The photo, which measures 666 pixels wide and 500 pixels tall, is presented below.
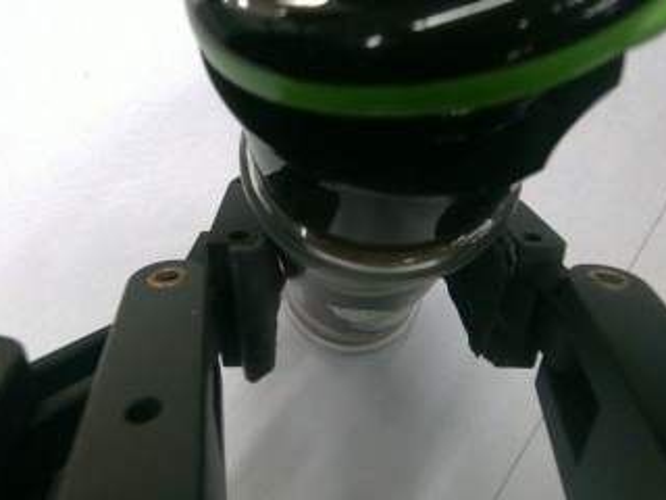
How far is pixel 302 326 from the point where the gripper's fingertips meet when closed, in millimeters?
32

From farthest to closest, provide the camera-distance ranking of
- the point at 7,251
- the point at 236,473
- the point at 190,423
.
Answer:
the point at 7,251 → the point at 236,473 → the point at 190,423

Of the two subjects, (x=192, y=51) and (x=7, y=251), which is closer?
(x=7, y=251)

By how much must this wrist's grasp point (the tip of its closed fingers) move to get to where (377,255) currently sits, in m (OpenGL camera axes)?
(0.001, -0.005, 0.050)

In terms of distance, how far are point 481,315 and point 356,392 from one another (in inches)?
2.47

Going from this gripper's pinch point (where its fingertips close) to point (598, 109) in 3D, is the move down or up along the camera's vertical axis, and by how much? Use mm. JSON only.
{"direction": "up", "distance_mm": 47}

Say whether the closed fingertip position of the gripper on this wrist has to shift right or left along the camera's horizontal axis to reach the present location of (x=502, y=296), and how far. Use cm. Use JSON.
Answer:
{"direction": "right", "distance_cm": 2.1}

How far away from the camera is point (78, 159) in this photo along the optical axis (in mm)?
154

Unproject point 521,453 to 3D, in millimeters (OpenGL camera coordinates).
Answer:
(52, -56, -123)

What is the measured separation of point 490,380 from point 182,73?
14.9cm

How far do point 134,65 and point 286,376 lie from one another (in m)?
0.13

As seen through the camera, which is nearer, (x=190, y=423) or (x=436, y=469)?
(x=190, y=423)

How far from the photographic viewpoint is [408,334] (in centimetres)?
13.4

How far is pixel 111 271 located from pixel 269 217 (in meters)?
0.10

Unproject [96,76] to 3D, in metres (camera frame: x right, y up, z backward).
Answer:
(-0.088, 0.065, -0.167)

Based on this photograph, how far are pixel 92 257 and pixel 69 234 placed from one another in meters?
0.01

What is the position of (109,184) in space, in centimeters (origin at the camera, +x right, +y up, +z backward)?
(-7.5, 2.2, -15.1)

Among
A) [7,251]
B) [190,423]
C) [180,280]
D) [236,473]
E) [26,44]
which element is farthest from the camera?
[26,44]

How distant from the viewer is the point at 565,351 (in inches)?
2.36

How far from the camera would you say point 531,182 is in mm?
153

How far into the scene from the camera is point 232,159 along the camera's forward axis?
6.10 inches

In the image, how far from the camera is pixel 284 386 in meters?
0.13

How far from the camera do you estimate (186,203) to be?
14.9 cm

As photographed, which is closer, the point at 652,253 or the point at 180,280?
the point at 180,280

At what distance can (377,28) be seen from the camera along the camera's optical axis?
3.3 centimetres

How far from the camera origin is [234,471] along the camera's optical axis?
0.394 feet

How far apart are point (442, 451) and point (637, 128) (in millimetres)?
133
